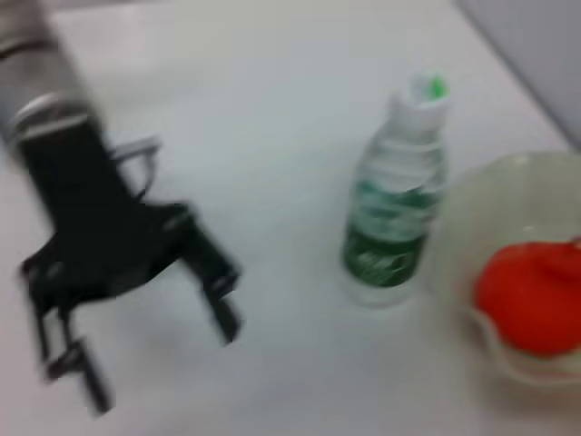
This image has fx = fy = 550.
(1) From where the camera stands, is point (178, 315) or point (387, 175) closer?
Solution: point (387, 175)
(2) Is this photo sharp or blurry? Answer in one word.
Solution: Blurry
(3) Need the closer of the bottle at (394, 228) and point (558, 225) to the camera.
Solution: bottle at (394, 228)
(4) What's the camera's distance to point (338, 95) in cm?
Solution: 59.1
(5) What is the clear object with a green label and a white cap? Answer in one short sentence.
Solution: It is a plastic bottle.
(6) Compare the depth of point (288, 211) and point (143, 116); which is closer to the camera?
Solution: point (288, 211)
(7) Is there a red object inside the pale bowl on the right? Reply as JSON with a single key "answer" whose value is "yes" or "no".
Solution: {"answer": "yes"}
